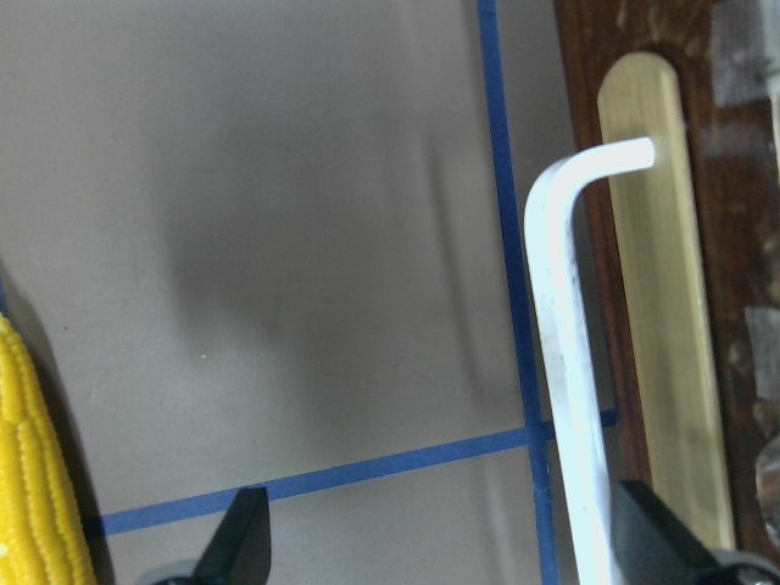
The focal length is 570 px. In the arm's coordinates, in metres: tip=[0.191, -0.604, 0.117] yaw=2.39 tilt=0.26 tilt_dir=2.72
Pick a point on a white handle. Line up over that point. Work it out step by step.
White handle: at (556, 189)
Where the gripper would land: (358, 404)
Error right in the picture ~ 0.023 m
Error up in the picture ~ 0.083 m
Picture right, in the arm's axes = (cos(yaw), sin(yaw)) = (cos(2.39), sin(2.39)) = (-0.731, 0.683)
Picture up, in the arm's axes = (-sin(yaw), cos(yaw)) = (-0.683, -0.731)
Move = error right * picture right + error up * picture up = 0.023 * (-0.731, 0.683) + 0.083 * (-0.683, -0.731) = (-0.074, -0.045) m
Goal = tip + move = (0.191, -0.604) + (-0.074, -0.045) = (0.117, -0.649) m
Length of the move = sqrt((-0.074)**2 + (-0.045)**2) = 0.087 m
Lined up before moving (within 0.02 m)? 0.087 >= 0.02, so no
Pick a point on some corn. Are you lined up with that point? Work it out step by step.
Corn: at (44, 551)
Where the gripper would land: (358, 404)
Error right in the picture ~ -0.131 m
Error up in the picture ~ -0.040 m
Picture right, in the arm's axes = (cos(yaw), sin(yaw)) = (cos(2.39), sin(2.39)) = (-0.731, 0.683)
Picture up, in the arm's axes = (-sin(yaw), cos(yaw)) = (-0.683, -0.731)
Move = error right * picture right + error up * picture up = -0.131 * (-0.731, 0.683) + (-0.040) * (-0.683, -0.731) = (0.123, -0.060) m
Goal = tip + move = (0.191, -0.604) + (0.123, -0.060) = (0.314, -0.664) m
Length of the move = sqrt(0.123**2 + (-0.060)**2) = 0.137 m
Lined up (within 0.02 m)? 0.137 >= 0.02, so no
